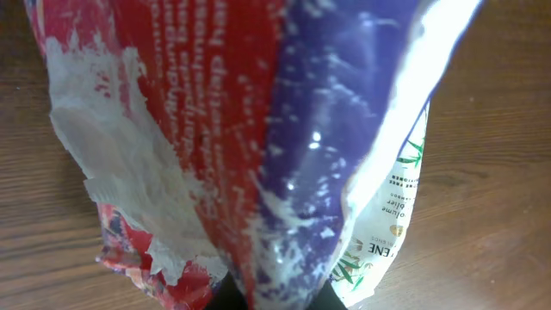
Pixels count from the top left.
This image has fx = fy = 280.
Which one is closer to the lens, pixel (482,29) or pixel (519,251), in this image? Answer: Pixel (482,29) is nearer the lens.
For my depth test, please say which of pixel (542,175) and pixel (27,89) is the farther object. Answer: Pixel (542,175), by depth.
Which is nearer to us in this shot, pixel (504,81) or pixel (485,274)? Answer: Pixel (504,81) is the nearer one.
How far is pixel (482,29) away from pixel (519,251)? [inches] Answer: About 11.9 in.
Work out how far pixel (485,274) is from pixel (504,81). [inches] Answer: 9.2 in
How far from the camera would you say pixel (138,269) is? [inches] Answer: 4.4 in, roughly.
